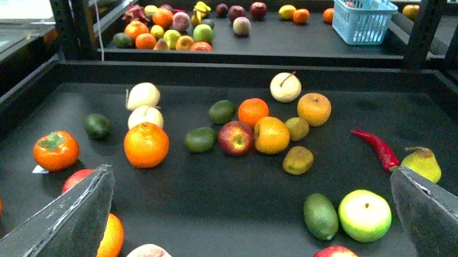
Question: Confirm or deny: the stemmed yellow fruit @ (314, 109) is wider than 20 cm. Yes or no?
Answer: no

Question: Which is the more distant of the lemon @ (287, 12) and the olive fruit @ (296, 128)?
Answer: the lemon

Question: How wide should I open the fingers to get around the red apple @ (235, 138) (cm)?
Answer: approximately 8.2 cm

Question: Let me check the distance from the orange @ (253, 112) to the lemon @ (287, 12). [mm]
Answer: approximately 994 mm

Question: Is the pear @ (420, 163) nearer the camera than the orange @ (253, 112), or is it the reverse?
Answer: the pear

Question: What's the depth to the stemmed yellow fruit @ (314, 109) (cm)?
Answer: approximately 81.3 cm

